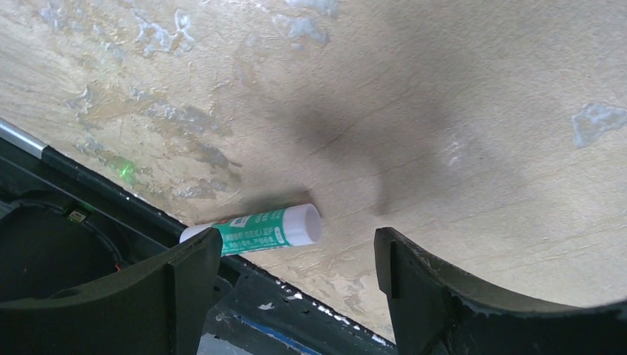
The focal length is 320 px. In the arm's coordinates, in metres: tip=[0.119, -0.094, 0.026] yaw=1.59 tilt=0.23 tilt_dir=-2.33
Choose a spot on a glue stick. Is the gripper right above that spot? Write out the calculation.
Glue stick: at (259, 231)
Going straight down, the gripper lands at: (302, 230)
Error right in the picture ~ -0.022 m
Error up in the picture ~ -0.007 m
Picture right, in the arm's axes = (cos(yaw), sin(yaw)) = (cos(1.59), sin(1.59)) = (-0.019, 1.000)
Picture up, in the arm's axes = (-sin(yaw), cos(yaw)) = (-1.000, -0.019)
Move = error right * picture right + error up * picture up = -0.022 * (-0.019, 1.000) + (-0.007) * (-1.000, -0.019) = (0.007, -0.022) m
New position = tip + move = (0.119, -0.094) + (0.007, -0.022) = (0.126, -0.116) m
Length of the move = sqrt(0.007**2 + (-0.022)**2) = 0.023 m
Lined up (within 0.02 m)? 0.023 >= 0.02, so no
